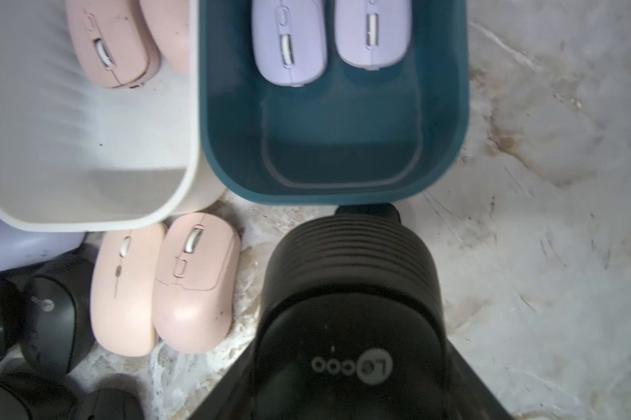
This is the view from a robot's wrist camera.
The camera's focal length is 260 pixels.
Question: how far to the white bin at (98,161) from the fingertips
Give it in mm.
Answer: ~285 mm

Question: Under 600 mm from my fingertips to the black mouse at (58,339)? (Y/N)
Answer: Y

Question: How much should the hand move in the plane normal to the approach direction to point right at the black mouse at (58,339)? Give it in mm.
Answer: Left: 238 mm, down: 96 mm

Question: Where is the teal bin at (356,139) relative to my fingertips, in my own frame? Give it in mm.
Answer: Right: 4 mm, up: 38 mm, forward: 151 mm

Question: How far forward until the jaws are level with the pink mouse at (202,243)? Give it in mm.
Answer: ~100 mm

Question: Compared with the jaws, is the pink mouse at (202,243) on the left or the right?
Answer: Left

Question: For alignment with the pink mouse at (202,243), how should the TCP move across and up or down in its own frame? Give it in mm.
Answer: Left: 115 mm, down: 26 mm

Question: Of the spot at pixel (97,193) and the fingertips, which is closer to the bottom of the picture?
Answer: The fingertips

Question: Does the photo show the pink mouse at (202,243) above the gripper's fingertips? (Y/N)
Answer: Y

